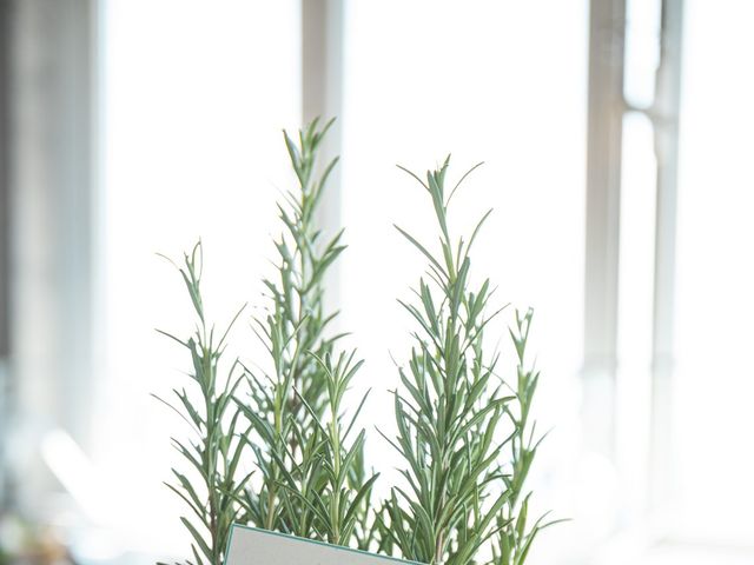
1. the depth at the rosemary sprig at [303, 381]? Report lengths in mm. Roughly is fine. Answer in JSON.
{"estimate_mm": 618}
2. distance from camera to the surface at [452, 337]? Report lengths in mm. Roughly is fine. Answer in JSON.
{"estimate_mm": 546}
3. How long would a straight line from the surface at [452, 337] to the rosemary sprig at [303, 381] be? Report lengths in mm. Roughly is fine. Answer in JSON.
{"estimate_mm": 101}
4. What distance separates the surface at [199, 452] from the camera? Report lengths in mm. Roughly is fine. Answer in JSON.
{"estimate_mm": 582}
5. Tell me the distance from the viewpoint to the surface at [465, 401]. Report lengths in mm. Roughly is fine. Answer in JSON.
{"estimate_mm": 546}
6. Along the viewing direction, how far away is the surface at [440, 453]? Report lengths in mm. Roughly is fine. Answer in JSON.
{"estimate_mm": 540}
